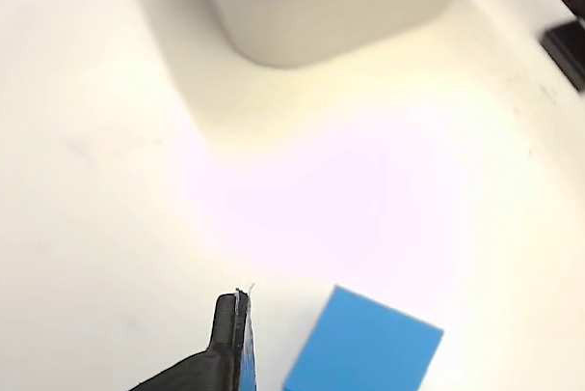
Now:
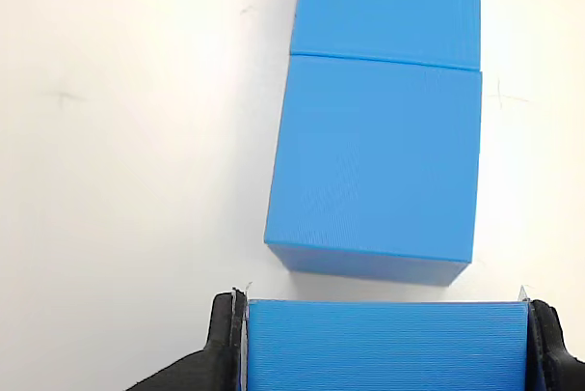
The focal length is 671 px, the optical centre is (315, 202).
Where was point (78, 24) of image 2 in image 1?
[161, 266]
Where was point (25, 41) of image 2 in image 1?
[117, 260]
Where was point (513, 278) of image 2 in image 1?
out of view
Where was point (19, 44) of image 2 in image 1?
[112, 260]
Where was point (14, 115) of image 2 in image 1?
[95, 316]
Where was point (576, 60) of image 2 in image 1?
out of view
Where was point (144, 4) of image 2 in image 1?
[214, 272]
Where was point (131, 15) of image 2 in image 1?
[202, 278]
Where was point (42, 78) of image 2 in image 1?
[123, 298]
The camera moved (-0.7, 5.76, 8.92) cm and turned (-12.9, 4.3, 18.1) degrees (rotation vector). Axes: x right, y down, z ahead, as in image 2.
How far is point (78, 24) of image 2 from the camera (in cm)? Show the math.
Match in image 1: (161, 266)
Lens distortion: too large to triangulate
Depth ≈ 24.2 cm
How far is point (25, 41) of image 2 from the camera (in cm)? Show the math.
Match in image 1: (117, 260)
Lens distortion: too large to triangulate
Depth ≈ 24.1 cm
